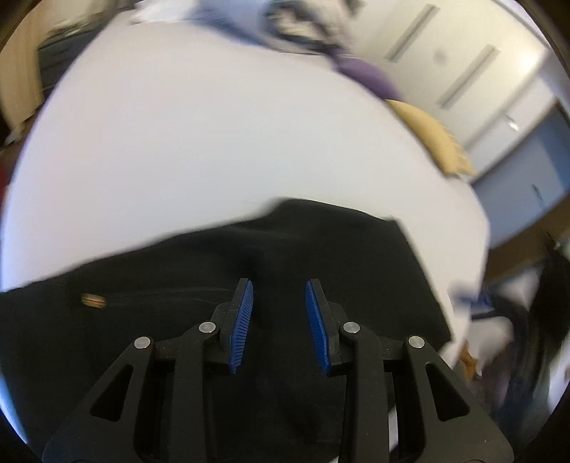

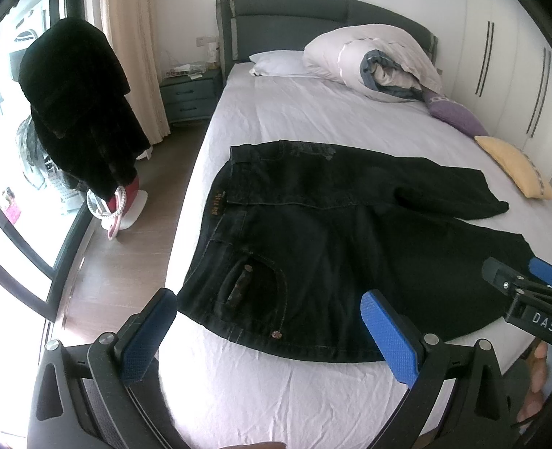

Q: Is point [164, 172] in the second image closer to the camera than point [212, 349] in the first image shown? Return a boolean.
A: False
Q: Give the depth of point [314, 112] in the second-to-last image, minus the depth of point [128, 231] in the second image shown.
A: -24.5 in.
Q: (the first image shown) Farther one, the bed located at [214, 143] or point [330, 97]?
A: Point [330, 97].
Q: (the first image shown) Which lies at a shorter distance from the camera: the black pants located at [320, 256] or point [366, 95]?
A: The black pants located at [320, 256].
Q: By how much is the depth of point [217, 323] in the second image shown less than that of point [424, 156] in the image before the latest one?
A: 19.0 in.
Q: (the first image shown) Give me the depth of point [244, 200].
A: 9.2 in.
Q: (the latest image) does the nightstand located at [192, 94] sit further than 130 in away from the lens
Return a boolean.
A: False
